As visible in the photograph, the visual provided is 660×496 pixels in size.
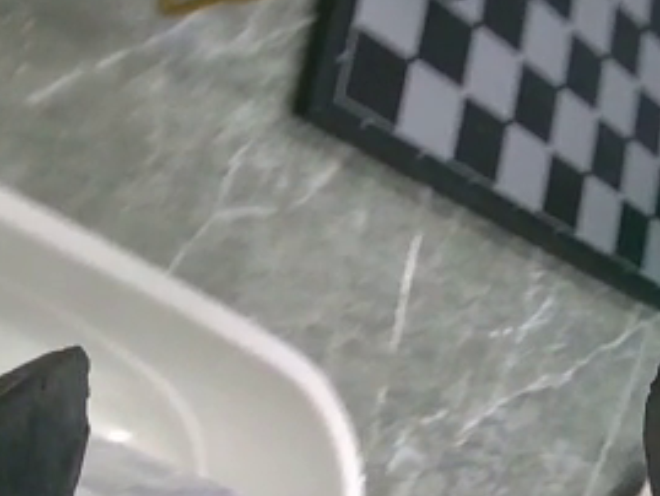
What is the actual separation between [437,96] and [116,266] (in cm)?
22.0

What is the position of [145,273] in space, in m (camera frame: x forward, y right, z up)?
(0.268, -0.050, -0.007)

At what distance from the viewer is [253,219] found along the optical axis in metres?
0.40

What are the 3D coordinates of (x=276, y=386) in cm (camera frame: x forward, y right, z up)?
(30.7, -1.7, -4.4)

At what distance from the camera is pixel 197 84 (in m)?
0.38

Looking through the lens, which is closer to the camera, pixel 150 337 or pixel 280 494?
pixel 150 337

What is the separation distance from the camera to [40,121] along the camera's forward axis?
1.105 feet

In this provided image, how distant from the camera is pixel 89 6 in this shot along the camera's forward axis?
351 millimetres

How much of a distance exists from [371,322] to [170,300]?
17.6 cm

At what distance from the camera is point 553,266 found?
53.0 cm

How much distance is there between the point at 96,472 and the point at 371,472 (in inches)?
7.24

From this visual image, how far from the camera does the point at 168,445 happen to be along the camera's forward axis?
349 mm

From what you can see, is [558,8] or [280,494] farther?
[558,8]

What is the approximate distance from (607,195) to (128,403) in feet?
1.01

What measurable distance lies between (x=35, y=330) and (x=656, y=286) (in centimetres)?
38.1

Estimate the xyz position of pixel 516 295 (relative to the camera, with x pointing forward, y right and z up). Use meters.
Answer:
(0.507, 0.100, -0.025)

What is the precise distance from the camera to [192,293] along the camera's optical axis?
10.92 inches

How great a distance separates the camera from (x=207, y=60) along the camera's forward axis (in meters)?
0.38

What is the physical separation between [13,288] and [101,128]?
0.08 m

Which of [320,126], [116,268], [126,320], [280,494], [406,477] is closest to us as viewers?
[116,268]

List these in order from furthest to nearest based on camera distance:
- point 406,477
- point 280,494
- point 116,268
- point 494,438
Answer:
point 494,438, point 406,477, point 280,494, point 116,268

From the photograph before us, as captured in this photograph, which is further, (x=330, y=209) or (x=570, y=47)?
(x=570, y=47)

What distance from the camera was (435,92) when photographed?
1.441ft
